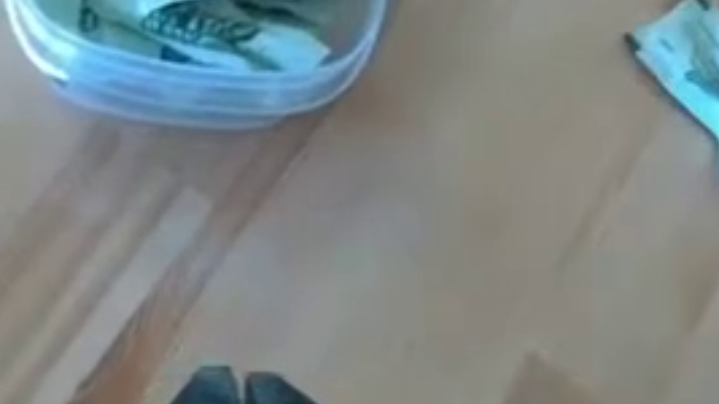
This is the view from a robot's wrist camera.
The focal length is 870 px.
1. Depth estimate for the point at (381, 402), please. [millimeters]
236 mm
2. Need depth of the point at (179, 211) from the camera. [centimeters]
23.3 cm
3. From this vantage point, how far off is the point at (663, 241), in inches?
11.2 in
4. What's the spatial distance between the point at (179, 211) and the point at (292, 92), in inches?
1.7 in
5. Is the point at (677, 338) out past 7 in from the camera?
Yes
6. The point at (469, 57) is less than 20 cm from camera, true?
No
